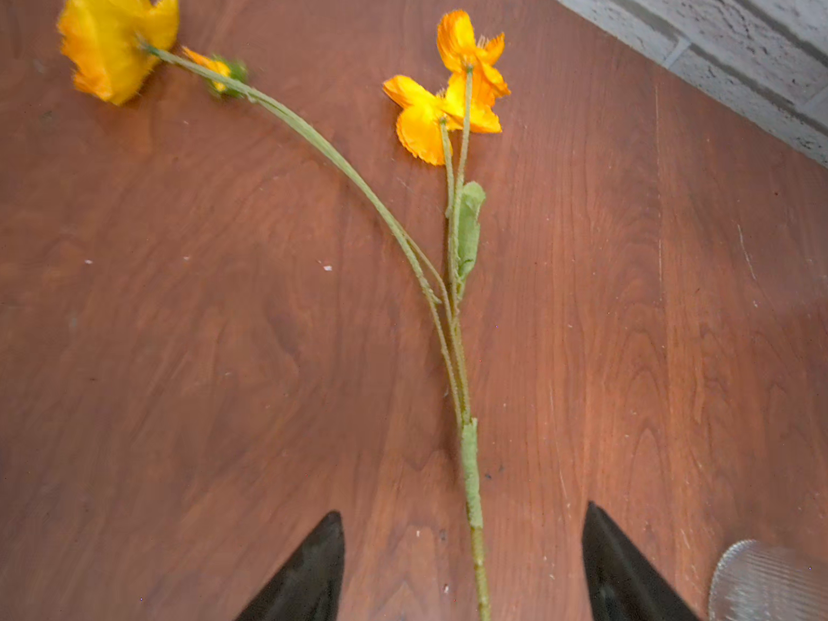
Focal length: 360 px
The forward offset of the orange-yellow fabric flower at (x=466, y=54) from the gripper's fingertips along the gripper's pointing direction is 20.9 cm.
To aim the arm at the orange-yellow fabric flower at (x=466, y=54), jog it 0.4 cm to the right and 12.4 cm up.
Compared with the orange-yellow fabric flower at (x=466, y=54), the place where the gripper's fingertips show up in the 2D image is lower.
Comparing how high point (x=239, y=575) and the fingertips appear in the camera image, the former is lower.
